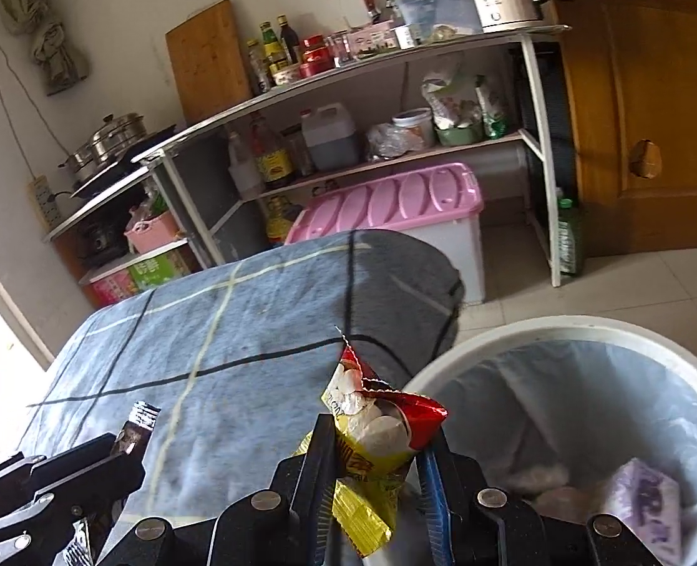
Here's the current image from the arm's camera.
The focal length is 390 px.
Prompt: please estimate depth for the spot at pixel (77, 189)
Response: ~108.7 cm

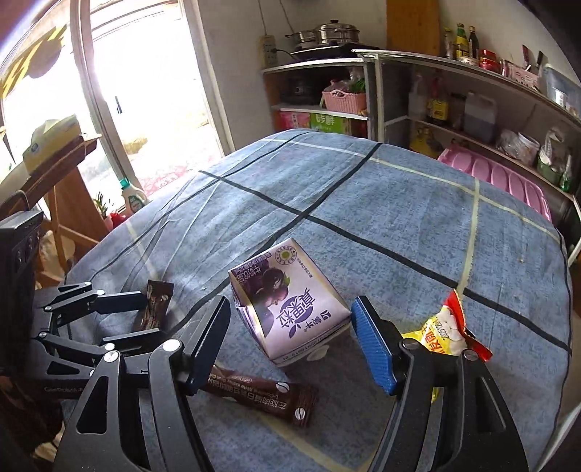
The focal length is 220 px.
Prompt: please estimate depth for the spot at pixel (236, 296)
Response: ~13.1 cm

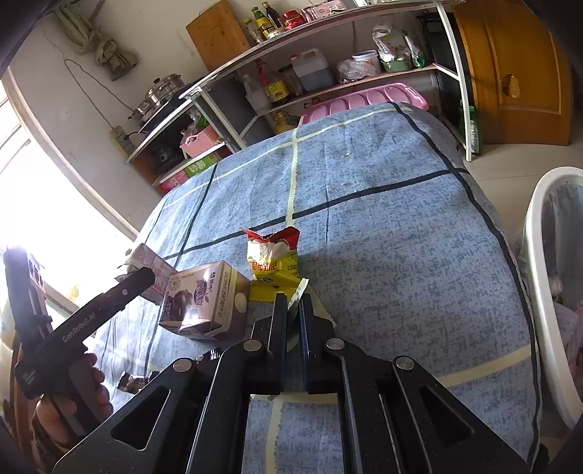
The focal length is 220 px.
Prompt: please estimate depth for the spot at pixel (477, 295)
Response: ~9.2 cm

